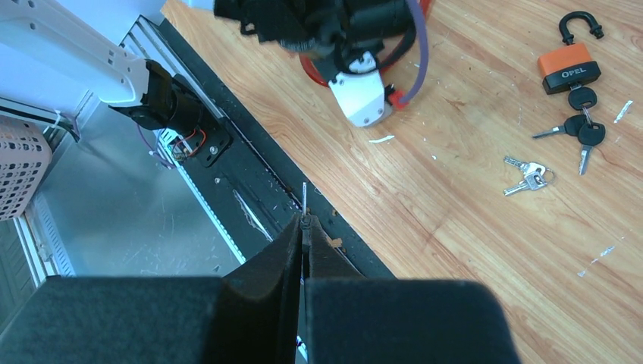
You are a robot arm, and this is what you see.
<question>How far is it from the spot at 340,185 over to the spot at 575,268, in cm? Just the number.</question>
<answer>27.4</answer>
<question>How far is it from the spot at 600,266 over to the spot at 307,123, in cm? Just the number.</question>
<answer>37.8</answer>
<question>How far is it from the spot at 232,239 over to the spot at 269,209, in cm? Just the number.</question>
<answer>8.0</answer>
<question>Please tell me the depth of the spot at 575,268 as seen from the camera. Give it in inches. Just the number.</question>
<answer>12.9</answer>
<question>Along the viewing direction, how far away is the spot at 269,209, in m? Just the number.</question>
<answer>0.491</answer>
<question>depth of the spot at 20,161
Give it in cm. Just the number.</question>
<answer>66.7</answer>
